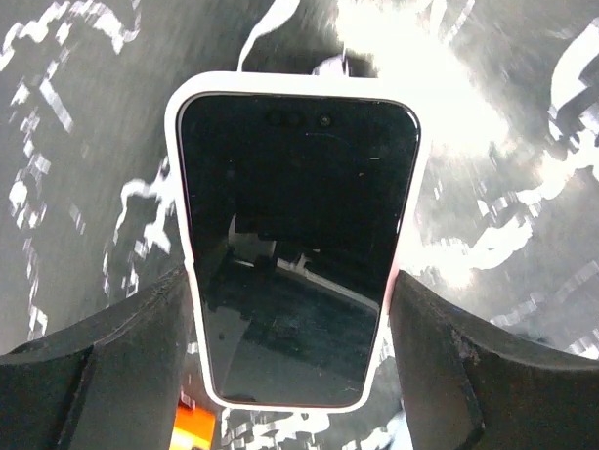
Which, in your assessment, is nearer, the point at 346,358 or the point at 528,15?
the point at 528,15

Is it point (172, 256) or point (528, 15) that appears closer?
point (528, 15)

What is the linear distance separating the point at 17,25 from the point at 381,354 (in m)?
0.210

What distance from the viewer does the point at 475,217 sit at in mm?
164

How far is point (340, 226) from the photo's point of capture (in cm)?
12.4

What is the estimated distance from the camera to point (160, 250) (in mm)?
173

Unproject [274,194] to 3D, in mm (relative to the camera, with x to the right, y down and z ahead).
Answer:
(-8, -9, 119)

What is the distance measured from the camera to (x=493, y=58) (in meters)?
0.132

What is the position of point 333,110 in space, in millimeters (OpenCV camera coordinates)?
(9, -31, 105)

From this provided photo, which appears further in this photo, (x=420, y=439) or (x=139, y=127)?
(x=139, y=127)

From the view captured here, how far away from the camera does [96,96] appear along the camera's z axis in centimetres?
13.9

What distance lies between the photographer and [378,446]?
251mm

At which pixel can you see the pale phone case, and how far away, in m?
[296, 83], 0.102 m

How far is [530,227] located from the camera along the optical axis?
166 millimetres

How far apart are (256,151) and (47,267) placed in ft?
0.430

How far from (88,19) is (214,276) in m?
0.095

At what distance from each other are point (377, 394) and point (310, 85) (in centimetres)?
18.8

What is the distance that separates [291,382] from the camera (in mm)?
162
